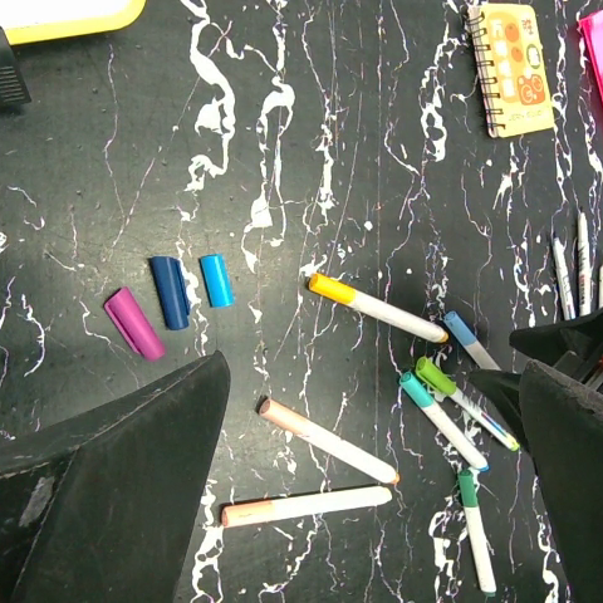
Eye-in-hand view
### Approach-axis distance from fingertips to the black eraser near (3, 65), please.
I'd say 5.0 inches.

### How far apart sideways are the gripper tips and the black eraser near (3, 65), and in what direction?
That's 6.2 inches left.

### What is the projected distance from the fingertips to the yellow-capped pen near (376, 308) along the approach direction?
It's 5.5 inches.

